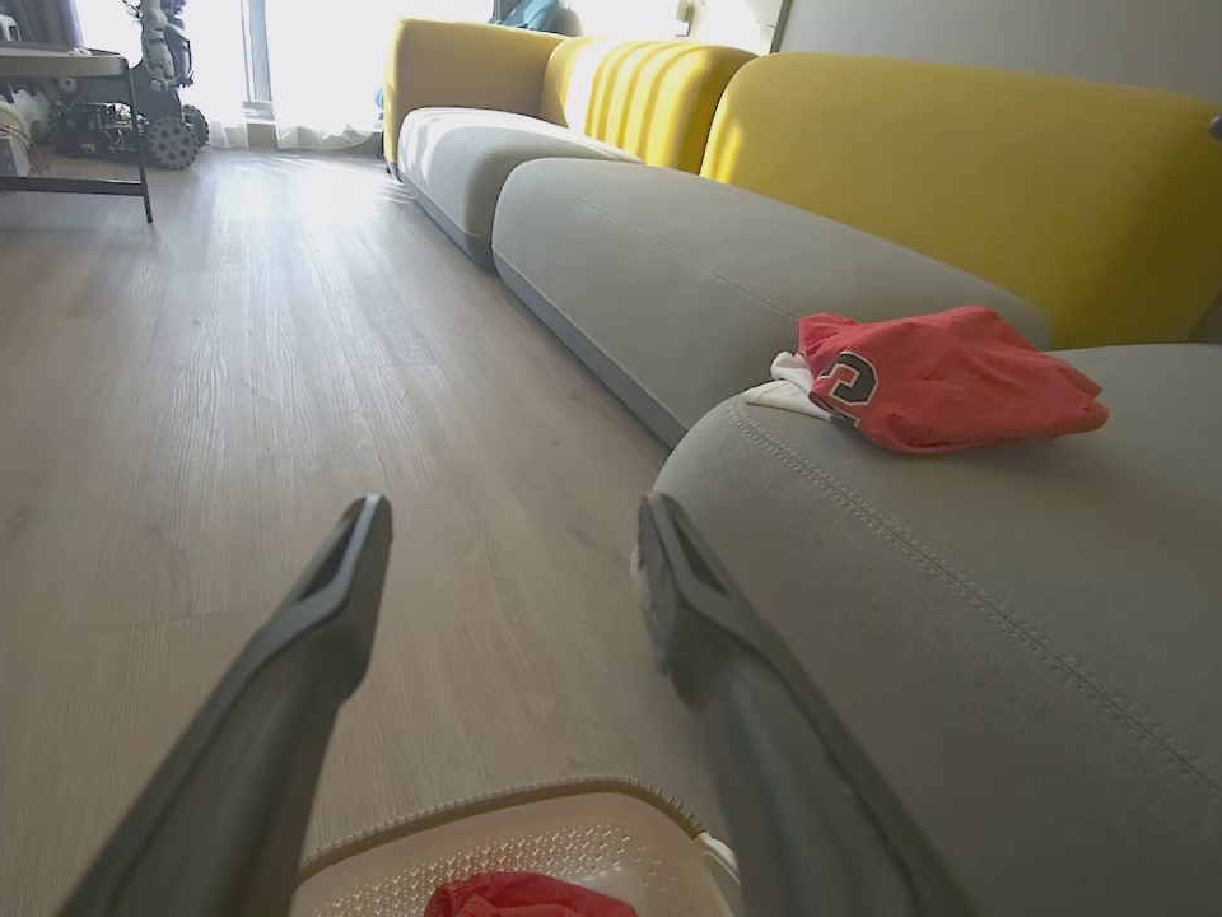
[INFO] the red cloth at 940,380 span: 190 mm
